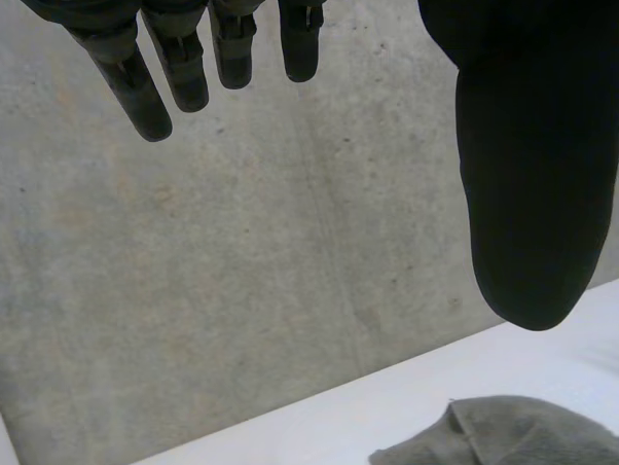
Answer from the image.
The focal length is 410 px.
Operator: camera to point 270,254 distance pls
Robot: Around 27.5 in.
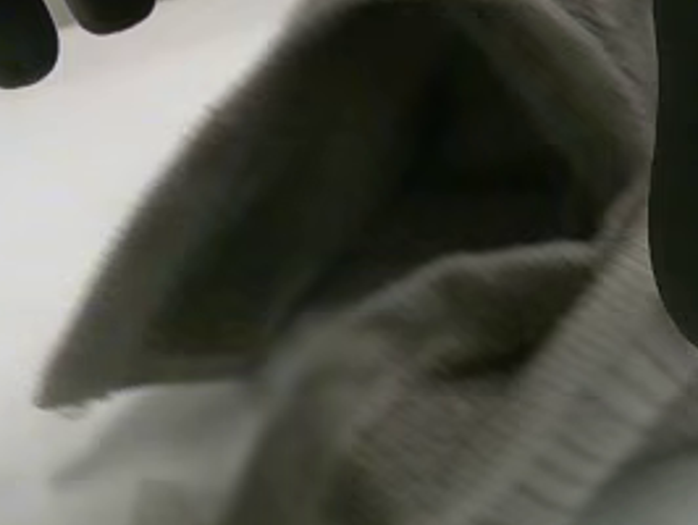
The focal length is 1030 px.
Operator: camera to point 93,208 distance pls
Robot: Around 20.8 in.
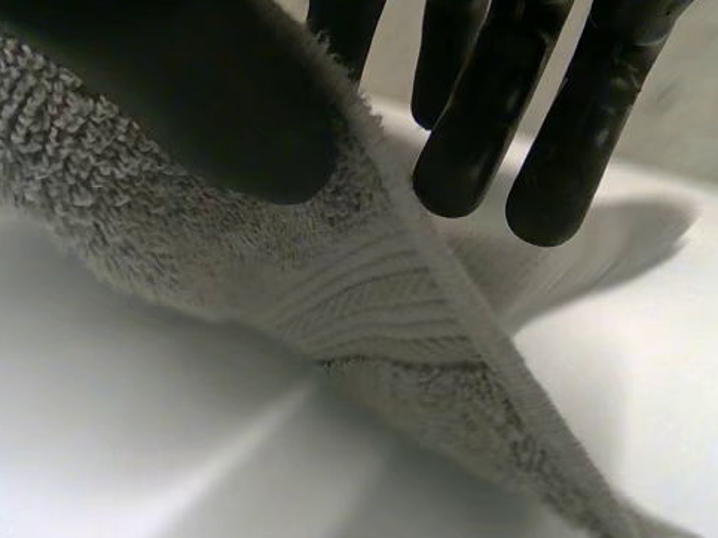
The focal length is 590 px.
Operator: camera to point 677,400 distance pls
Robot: Around 11.5 in.
